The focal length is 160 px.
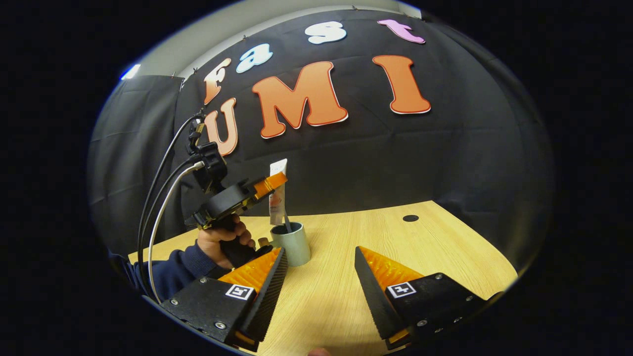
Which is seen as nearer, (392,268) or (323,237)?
(392,268)

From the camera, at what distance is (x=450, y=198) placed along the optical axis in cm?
47.3

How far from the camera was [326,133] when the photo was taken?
0.55 m

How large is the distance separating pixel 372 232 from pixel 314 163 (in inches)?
13.71

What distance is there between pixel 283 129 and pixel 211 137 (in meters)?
0.48

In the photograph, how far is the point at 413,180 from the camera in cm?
50.9

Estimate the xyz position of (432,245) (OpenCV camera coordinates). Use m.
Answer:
(0.261, 0.162, 0.259)

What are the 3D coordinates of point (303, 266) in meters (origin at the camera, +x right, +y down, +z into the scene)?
(-0.031, 0.214, 0.307)

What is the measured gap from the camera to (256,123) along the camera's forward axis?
0.61m

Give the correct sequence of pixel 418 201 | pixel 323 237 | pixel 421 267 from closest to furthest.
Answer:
pixel 421 267 → pixel 323 237 → pixel 418 201

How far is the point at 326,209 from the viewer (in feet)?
2.17

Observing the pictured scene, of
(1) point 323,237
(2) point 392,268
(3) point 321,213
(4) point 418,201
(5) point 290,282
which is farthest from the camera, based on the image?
(3) point 321,213

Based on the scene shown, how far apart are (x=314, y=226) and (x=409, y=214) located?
33.9 cm

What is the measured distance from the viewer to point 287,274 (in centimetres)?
28.5

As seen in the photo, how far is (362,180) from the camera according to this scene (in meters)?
0.57

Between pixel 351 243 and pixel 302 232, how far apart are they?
14.2 centimetres

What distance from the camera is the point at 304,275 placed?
10.77 inches

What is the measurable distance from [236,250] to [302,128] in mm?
508

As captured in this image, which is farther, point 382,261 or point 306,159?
point 306,159

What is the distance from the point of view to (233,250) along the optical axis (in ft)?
0.65

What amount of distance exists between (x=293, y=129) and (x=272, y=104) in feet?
0.54

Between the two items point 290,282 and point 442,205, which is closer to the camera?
point 290,282

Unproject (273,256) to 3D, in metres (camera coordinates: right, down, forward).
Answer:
(-0.040, 0.077, 0.127)
